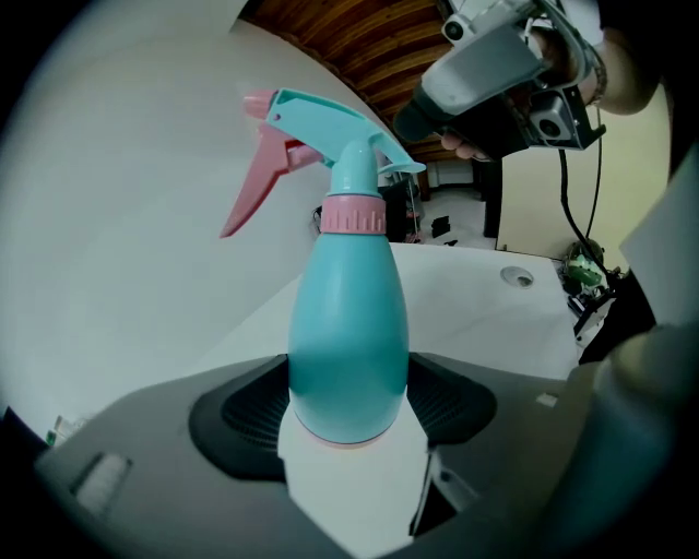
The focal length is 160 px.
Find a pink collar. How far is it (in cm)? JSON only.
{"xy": [352, 214], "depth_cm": 6.1}
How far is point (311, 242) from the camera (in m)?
1.304
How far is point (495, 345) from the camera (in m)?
0.164
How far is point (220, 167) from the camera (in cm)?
69.1
